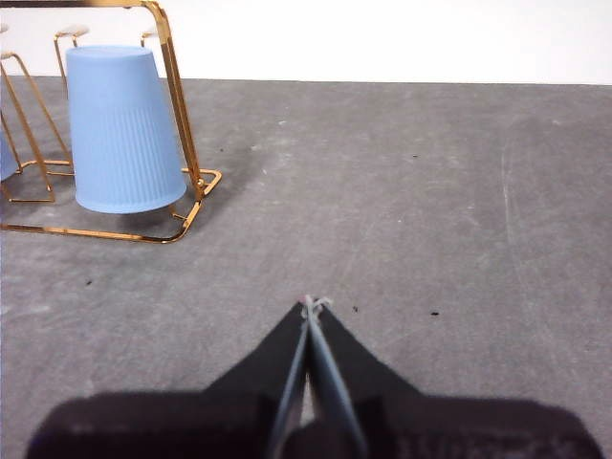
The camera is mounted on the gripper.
the rack at 178,85 depth value (millimetres) ... 347
measured distance pixel 356,379 to pixel 161,212 (millimetres) ... 344
d(the rack at 178,85, pixel 470,396) (millimetres) ... 304
Euclidean pixel 174,346–pixel 589,333 (millimetres) ... 259
true distance pixel 597,173 to pixel 333,232 (millimetres) ... 289
extra depth of pixel 333,232 over pixel 356,379 (millimetres) ... 280
more distant: pixel 470,396 or pixel 161,212 ... pixel 161,212
pixel 589,333 range from camera (millimetres) ... 272
